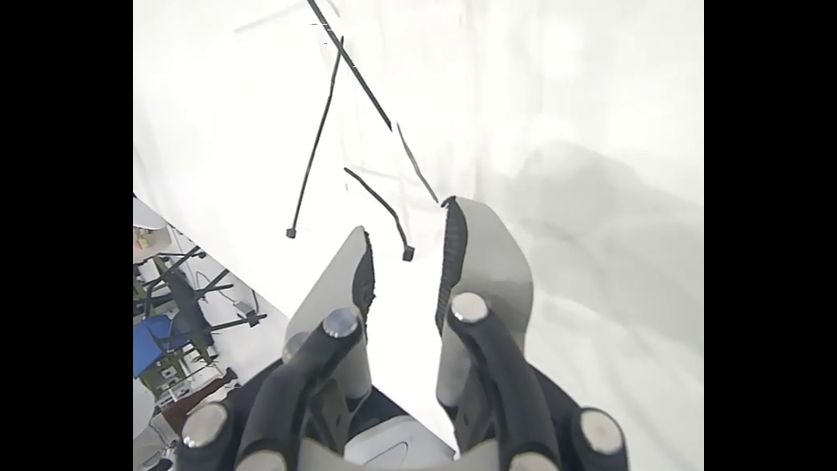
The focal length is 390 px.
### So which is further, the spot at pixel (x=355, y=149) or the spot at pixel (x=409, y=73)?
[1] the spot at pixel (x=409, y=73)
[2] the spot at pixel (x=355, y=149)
2

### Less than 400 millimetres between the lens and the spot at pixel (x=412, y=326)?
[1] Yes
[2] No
1

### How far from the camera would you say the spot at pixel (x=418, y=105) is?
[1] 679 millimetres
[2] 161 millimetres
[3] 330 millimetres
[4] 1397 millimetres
2

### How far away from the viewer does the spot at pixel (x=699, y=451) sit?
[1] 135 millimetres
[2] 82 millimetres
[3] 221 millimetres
1

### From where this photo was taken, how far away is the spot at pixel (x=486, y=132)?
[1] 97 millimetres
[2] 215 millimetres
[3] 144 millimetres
3

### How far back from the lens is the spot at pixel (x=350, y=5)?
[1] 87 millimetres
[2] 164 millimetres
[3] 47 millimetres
2

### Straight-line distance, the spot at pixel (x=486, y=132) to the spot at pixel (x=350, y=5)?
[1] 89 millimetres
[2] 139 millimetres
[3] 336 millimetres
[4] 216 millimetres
1

